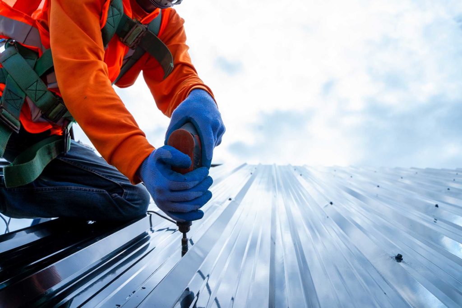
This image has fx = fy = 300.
- Range to the power drill (inches)? Digits only.
= 19.3
- What is the true 3D distance from the power drill at (192, 151) to the blue work glove at (200, 120) (inches)? Digits only.
= 3.4
- Assess if point (73, 212) is at a larger distance from the camera than point (133, 135).
= yep
- Out of point (123, 219) and the blue work glove at (200, 120), which is closer in?
= blue work glove at (200, 120)
- what is distance of point (133, 172) to the camera
Measure in inches. Digits only.
= 19.6
- Give me the direct distance from point (133, 172) to point (133, 135). Measure in inches. Digits only.
= 2.5
- Give an estimate of the distance between point (73, 212) and point (123, 219). Measure in inches. Digits only.
= 4.7
